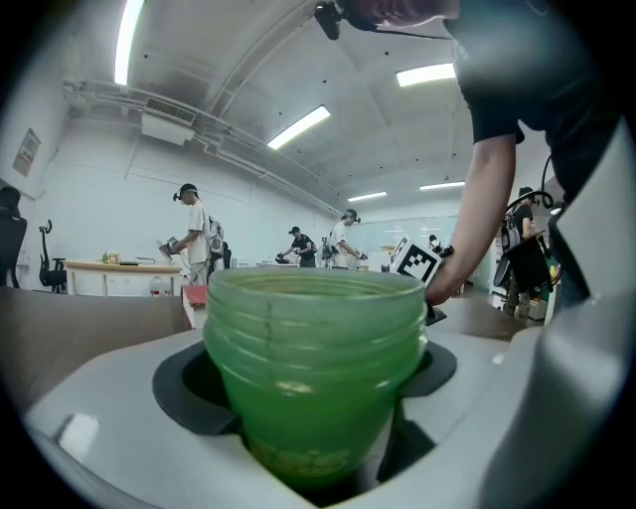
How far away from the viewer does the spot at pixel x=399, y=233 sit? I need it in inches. Maybe 190.4 in.
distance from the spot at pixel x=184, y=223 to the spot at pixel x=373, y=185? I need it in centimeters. I get 569.7 cm.
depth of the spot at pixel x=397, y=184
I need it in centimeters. Estimated at 477.4 cm.
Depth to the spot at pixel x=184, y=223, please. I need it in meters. 2.263 m or so.
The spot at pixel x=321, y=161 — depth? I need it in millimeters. Roughly 3991 mm.
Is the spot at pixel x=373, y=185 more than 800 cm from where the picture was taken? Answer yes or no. no
